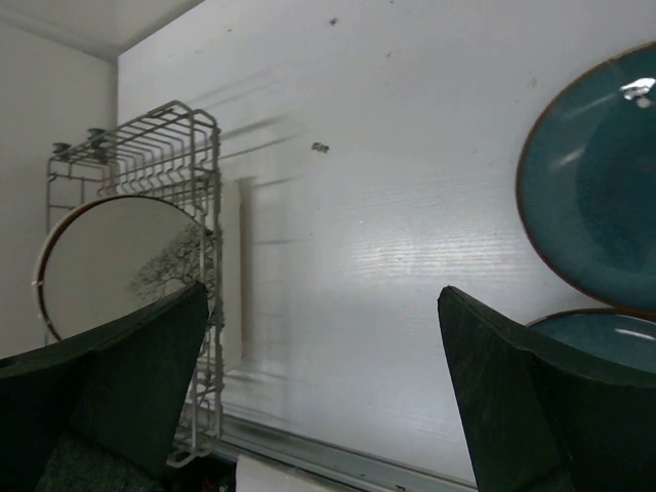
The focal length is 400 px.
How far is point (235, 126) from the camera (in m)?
0.640
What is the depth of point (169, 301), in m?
0.122
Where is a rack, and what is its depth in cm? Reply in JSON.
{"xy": [160, 156], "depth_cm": 71.7}
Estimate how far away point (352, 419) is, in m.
0.497
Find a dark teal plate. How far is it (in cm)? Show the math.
Pixel: (586, 173)
Endpoints: (586, 73), (586, 293)
Span in pixels = 293 - 73 = 220 px
Physical span: about 18.7 cm
Distance = focal length * physical span / span in pixels = 400 * 18.7 / 220 = 34.0 cm
